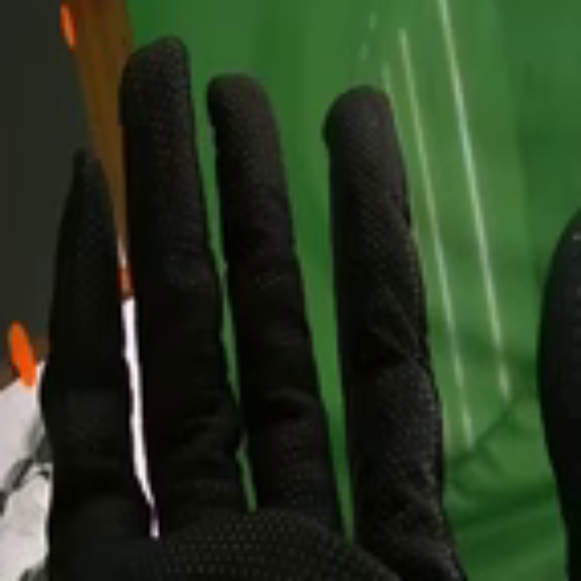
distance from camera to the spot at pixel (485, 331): 1.3m
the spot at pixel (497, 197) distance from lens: 1.3m
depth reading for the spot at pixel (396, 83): 1.3m
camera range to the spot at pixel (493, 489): 1.4m
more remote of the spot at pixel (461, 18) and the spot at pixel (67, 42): The spot at pixel (461, 18)
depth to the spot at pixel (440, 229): 1.3m
